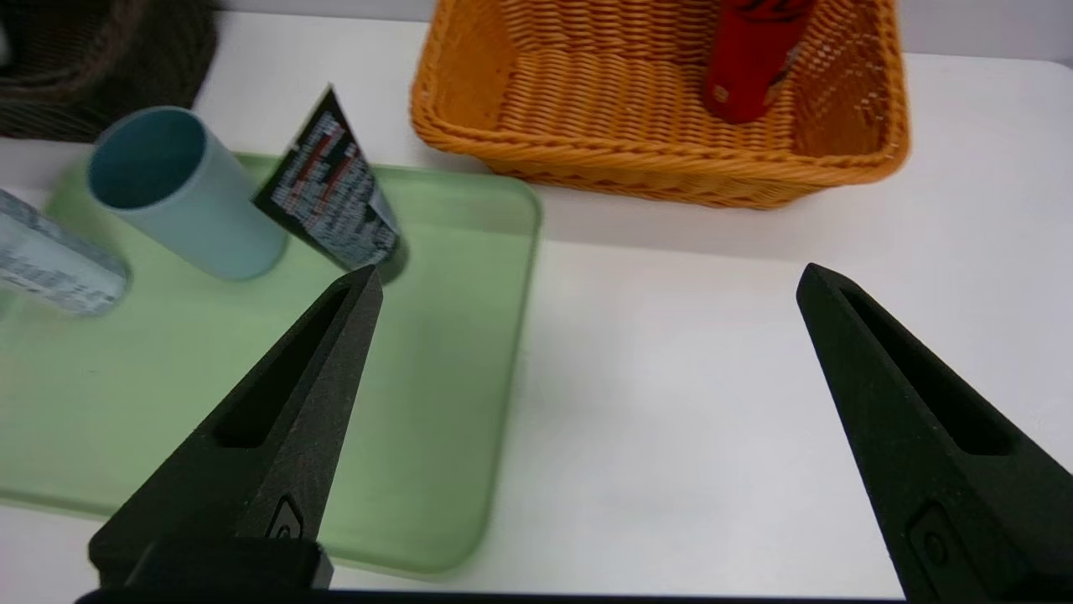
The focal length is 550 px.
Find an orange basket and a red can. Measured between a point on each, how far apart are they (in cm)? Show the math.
Orange basket: pixel (637, 159), depth ~ 31.2 cm
Red can: pixel (750, 59), depth ~ 35.1 cm
Offset in the image plane ~ 11.1 cm
Depth offset = 35.1 - 31.2 = 3.9 cm
Straight-line distance = sqrt(offset in the image plane**2 + depth offset**2) = sqrt(11.1**2 + 3.9**2) = 11.8 cm
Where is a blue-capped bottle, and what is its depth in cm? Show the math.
Pixel: (54, 264)
Opposite edges: (30, 295), (68, 232)
Size in the image = sqrt((68 - 30)**2 + (295 - 232)**2) = 74 px
True size ~ 4.5 cm
Depth = focal length * true size / size in the image = 550 * 4.5 / 74 = 33.4 cm
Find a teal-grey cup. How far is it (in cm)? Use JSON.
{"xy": [189, 197], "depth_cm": 29.7}
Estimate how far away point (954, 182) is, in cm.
39.6
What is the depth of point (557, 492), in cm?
32.6
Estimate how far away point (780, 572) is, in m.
0.302
